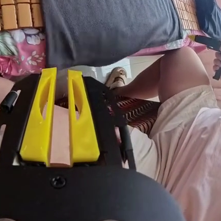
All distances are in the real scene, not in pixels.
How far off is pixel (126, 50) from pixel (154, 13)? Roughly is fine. Straight line: 193 mm.
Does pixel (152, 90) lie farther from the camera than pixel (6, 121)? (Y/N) Y
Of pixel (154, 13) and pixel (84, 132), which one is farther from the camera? Farther: pixel (154, 13)
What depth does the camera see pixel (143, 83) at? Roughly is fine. Maybe 819 mm.
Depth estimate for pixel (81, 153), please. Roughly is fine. Somewhere near 70 mm.
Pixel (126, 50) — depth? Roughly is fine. 374 mm, roughly.
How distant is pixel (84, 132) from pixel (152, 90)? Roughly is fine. About 773 mm, straight-line.
